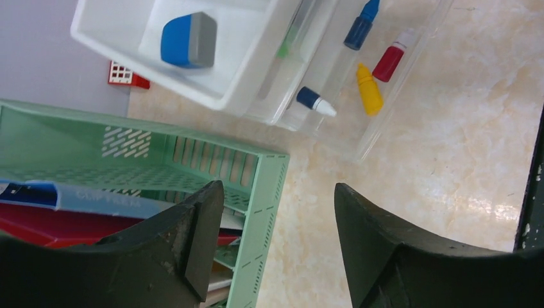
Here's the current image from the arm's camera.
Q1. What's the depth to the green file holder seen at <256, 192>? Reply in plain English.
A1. Seen from the camera, the green file holder seen at <256, 192> lies at a depth of 0.372 metres.

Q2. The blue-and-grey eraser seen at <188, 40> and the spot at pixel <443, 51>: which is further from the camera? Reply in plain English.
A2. Comparing the blue-and-grey eraser seen at <188, 40> with the spot at pixel <443, 51>, the object at greater depth is the spot at pixel <443, 51>.

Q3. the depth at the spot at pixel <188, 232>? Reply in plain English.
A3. Seen from the camera, the spot at pixel <188, 232> lies at a depth of 0.094 metres.

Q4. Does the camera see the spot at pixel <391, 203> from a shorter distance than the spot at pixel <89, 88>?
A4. Yes.

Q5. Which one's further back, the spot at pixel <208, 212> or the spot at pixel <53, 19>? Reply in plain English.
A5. Of the two, the spot at pixel <208, 212> and the spot at pixel <53, 19>, the farther is the spot at pixel <53, 19>.

